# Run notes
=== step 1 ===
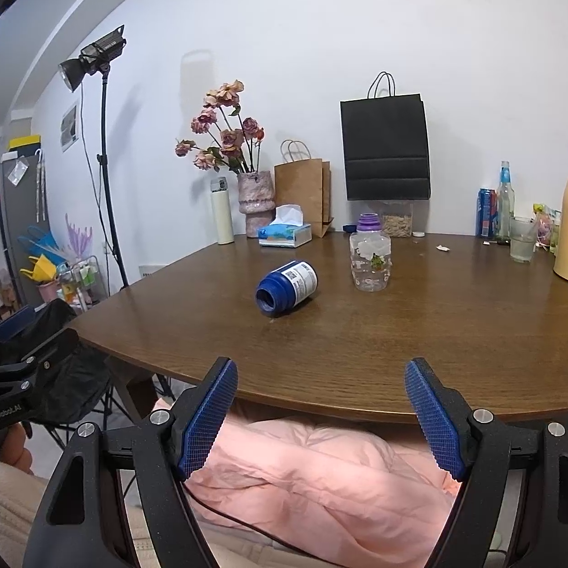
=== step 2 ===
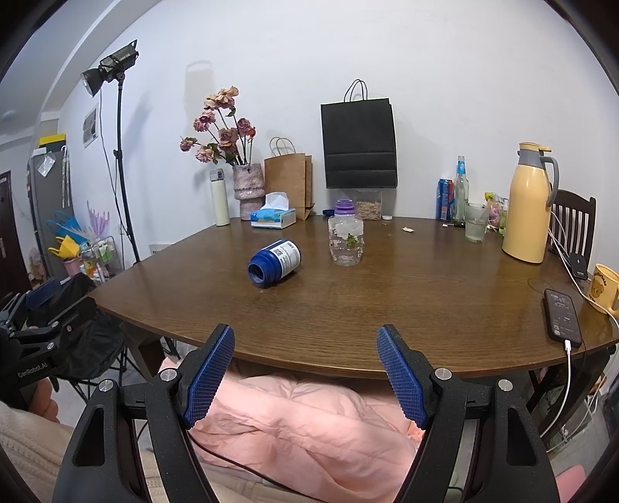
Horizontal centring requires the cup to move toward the left.
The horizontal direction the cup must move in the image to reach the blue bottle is left.
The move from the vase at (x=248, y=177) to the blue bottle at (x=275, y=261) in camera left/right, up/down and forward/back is 18.2 centimetres to the right, 34.3 centimetres down and 49.5 centimetres back.
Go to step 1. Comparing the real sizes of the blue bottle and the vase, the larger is the vase.
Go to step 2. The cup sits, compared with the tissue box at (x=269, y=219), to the right in the photo.
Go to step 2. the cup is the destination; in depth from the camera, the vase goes closer
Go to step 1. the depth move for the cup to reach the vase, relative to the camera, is farther
